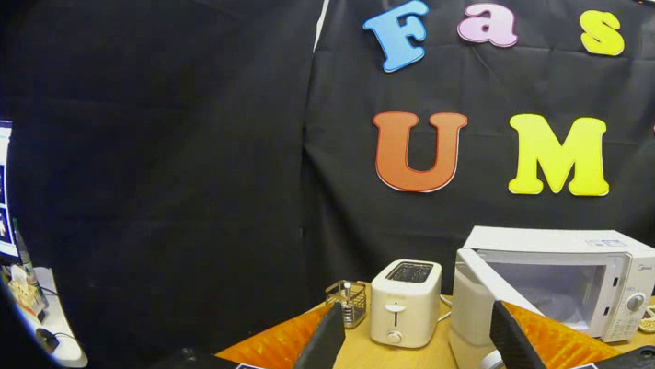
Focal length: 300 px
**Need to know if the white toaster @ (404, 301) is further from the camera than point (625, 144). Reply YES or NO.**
NO

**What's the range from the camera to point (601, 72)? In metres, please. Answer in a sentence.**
Point (601, 72) sits about 0.569 metres away.

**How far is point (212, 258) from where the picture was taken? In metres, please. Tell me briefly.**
Somewhere near 0.747 metres.

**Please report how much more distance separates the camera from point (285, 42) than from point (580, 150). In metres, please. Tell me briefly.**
Approximately 0.258 metres.

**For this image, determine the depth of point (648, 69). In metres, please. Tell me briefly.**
Somewhere near 0.445 metres.

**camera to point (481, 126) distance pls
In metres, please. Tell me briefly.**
0.782 metres.

